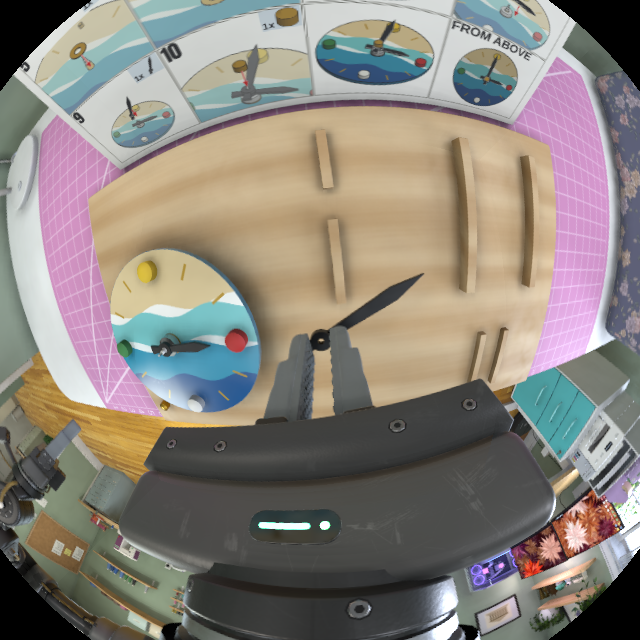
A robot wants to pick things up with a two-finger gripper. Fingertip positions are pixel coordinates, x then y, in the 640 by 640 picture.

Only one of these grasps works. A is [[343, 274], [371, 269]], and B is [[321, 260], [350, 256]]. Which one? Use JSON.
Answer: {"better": "B", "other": "finger_hits_object"}

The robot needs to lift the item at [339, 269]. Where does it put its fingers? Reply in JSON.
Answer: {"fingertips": [[317, 262], [355, 259]]}

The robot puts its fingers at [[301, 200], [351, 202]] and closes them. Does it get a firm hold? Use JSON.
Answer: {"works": false, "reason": "misses"}

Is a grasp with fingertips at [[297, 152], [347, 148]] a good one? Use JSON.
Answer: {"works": true}

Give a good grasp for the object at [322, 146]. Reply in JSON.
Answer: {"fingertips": [[304, 162], [343, 158]]}

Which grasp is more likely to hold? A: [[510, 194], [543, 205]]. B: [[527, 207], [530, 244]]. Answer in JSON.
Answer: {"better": "A", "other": "too_narrow"}

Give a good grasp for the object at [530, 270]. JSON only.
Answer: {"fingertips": [[514, 218], [541, 221]]}

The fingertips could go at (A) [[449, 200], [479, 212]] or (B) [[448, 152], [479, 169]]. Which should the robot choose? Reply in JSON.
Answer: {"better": "A", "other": "off_balance"}

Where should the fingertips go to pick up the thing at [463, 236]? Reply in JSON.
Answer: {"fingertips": [[450, 213], [480, 215]]}

